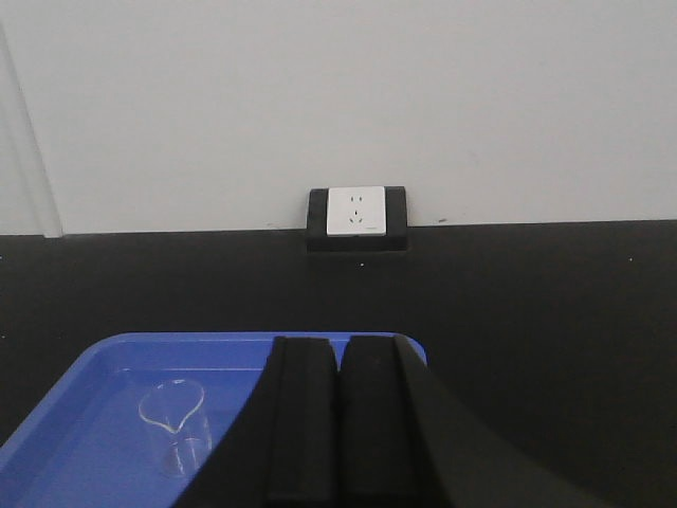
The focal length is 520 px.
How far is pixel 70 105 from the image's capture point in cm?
79.8

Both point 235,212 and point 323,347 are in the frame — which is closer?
point 323,347

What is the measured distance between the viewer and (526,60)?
2.356ft

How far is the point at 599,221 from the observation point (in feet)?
2.621

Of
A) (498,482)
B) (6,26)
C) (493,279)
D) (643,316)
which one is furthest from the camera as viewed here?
(6,26)

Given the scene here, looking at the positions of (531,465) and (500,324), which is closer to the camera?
(531,465)

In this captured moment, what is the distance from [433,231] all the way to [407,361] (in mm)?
714

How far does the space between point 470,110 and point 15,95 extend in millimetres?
674

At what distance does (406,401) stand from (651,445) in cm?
42.4

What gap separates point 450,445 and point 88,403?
50.1 cm

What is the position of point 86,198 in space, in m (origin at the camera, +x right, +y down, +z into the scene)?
(-0.414, -0.068, 0.862)

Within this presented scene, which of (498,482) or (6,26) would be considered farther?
(6,26)

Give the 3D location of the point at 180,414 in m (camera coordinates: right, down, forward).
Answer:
(-0.127, 0.139, 0.420)

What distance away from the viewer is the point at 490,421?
451mm

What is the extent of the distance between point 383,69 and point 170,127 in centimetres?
33.1

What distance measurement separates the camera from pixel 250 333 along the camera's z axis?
0.524 metres

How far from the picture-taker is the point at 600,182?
2.558 ft

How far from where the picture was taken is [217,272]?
72.4 centimetres

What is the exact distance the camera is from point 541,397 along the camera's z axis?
0.474m

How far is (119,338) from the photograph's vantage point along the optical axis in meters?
0.535

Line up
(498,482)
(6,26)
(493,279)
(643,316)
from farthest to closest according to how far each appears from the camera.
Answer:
(6,26)
(493,279)
(643,316)
(498,482)

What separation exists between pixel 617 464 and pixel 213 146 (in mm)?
652

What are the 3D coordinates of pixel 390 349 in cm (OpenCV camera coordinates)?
(1.1, 2.3, 11.1)
